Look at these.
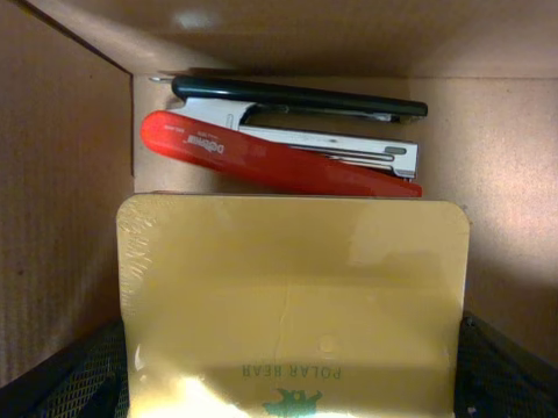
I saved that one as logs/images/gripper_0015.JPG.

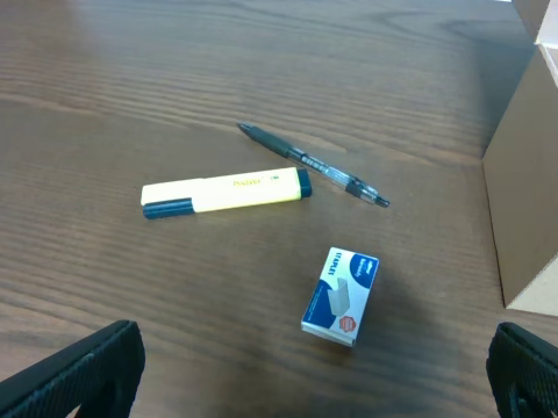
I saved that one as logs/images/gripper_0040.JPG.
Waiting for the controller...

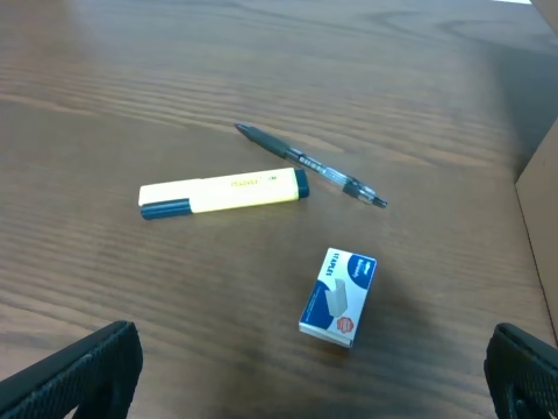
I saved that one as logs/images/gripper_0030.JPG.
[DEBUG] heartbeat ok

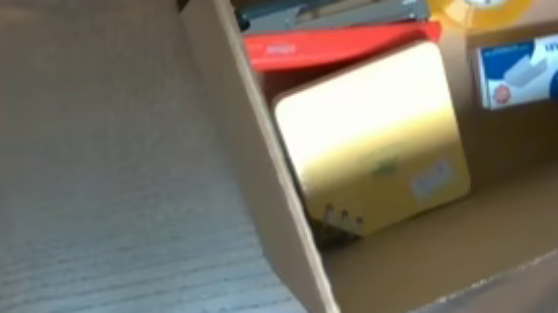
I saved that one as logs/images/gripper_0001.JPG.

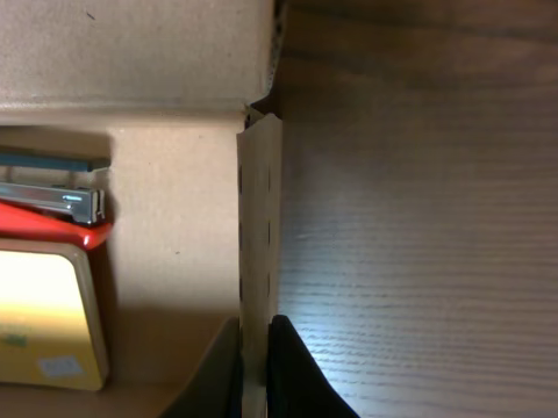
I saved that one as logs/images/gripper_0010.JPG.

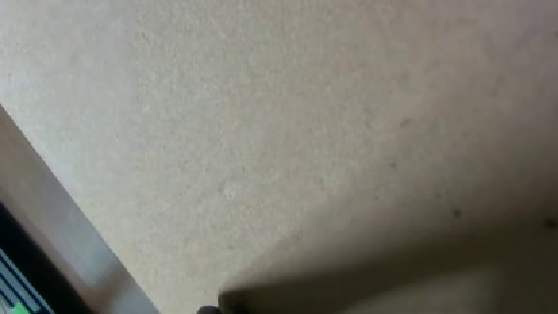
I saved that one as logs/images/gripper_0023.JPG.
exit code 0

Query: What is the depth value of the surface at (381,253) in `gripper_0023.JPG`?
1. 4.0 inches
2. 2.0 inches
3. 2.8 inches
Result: 3. 2.8 inches
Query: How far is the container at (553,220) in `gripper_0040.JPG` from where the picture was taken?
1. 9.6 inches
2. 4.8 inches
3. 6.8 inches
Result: 3. 6.8 inches
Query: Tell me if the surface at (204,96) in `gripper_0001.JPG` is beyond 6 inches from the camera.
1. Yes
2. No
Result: 1. Yes
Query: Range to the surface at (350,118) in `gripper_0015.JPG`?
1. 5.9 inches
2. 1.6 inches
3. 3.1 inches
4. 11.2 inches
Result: 1. 5.9 inches
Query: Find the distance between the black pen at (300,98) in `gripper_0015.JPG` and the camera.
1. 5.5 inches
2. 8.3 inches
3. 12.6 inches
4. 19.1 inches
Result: 1. 5.5 inches
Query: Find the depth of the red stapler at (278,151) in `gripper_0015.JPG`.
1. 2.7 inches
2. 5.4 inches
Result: 2. 5.4 inches
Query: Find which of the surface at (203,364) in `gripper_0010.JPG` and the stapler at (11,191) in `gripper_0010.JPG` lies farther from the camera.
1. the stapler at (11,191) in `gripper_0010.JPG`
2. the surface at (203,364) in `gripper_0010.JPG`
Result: 1. the stapler at (11,191) in `gripper_0010.JPG`
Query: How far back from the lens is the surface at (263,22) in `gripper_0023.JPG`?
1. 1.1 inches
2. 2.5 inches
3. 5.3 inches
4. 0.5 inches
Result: 2. 2.5 inches
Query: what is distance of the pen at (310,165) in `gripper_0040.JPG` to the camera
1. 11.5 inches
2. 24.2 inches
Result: 1. 11.5 inches
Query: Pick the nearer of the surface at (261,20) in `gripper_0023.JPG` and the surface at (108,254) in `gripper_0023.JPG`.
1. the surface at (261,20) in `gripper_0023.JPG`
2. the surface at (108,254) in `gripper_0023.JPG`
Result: 1. the surface at (261,20) in `gripper_0023.JPG`
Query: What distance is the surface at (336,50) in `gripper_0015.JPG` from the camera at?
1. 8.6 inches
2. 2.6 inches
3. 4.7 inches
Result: 3. 4.7 inches
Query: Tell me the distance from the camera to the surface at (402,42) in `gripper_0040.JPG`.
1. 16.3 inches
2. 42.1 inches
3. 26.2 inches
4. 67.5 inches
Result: 1. 16.3 inches
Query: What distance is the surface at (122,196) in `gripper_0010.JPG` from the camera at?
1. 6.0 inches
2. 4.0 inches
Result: 1. 6.0 inches
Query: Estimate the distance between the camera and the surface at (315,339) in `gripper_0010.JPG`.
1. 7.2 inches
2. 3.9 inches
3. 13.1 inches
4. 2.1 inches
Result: 1. 7.2 inches
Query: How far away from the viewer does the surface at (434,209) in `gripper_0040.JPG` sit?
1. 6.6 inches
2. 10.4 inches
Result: 2. 10.4 inches
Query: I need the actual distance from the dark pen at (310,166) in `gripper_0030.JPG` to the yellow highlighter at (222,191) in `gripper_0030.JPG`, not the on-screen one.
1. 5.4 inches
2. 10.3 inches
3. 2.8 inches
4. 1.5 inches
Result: 3. 2.8 inches
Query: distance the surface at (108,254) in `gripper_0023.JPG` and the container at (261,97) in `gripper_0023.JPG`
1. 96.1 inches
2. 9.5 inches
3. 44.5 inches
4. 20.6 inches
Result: 2. 9.5 inches
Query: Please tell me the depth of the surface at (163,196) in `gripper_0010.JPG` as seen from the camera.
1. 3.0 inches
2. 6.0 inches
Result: 2. 6.0 inches
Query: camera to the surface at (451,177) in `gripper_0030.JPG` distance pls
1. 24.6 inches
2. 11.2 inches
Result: 2. 11.2 inches
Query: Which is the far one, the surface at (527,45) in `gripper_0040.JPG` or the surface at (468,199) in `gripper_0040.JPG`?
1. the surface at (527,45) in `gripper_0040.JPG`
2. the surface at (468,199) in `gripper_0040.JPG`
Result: 1. the surface at (527,45) in `gripper_0040.JPG`
